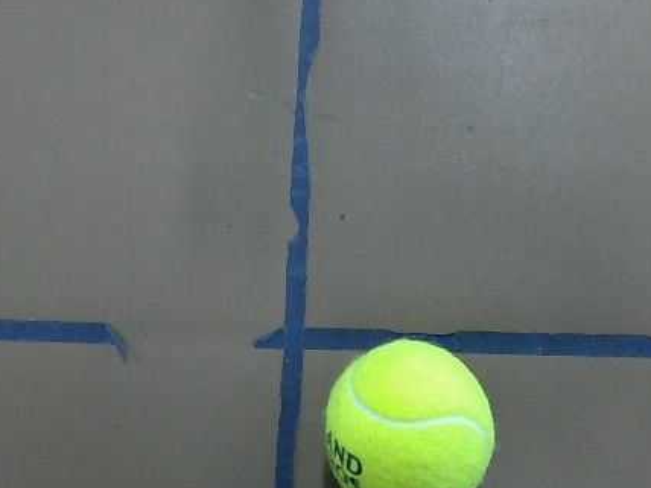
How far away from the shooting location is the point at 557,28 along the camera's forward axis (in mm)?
331

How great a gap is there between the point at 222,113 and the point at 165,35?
5.3 centimetres

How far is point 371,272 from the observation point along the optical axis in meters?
0.332

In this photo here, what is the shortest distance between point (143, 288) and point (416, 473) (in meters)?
0.163

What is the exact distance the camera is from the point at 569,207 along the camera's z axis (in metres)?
0.320

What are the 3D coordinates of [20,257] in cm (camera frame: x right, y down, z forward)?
(-15.0, 0.6, 36.0)

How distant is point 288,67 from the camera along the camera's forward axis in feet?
1.148

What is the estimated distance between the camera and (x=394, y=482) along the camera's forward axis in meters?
0.258

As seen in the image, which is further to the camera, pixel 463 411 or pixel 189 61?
pixel 189 61

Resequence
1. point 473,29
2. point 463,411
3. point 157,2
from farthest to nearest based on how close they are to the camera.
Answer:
point 157,2 → point 473,29 → point 463,411

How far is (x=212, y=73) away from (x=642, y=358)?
24.6 centimetres

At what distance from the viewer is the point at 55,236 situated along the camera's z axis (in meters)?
0.359

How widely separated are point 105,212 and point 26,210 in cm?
4.1

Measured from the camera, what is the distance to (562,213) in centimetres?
32.0

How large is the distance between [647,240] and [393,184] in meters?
0.120

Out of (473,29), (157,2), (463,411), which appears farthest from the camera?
(157,2)

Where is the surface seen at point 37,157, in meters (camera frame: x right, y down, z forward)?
(-0.145, -0.044, 0.365)

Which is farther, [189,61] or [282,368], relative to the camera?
[189,61]

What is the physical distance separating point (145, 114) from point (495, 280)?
7.53 inches

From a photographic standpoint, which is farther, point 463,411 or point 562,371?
point 562,371

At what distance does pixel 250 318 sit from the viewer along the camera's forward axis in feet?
1.110

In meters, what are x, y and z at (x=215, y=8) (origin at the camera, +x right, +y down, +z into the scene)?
(-0.056, -0.121, 0.360)

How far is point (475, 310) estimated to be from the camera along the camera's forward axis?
322 mm
